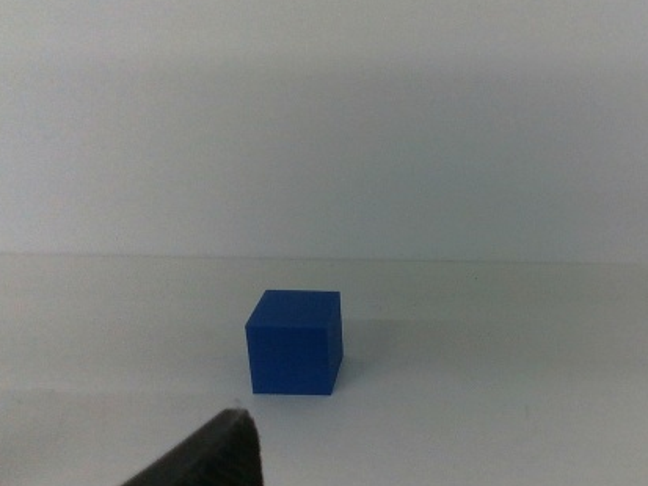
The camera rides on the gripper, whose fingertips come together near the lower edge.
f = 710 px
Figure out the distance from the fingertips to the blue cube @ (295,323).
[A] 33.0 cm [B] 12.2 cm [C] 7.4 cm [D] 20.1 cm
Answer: A
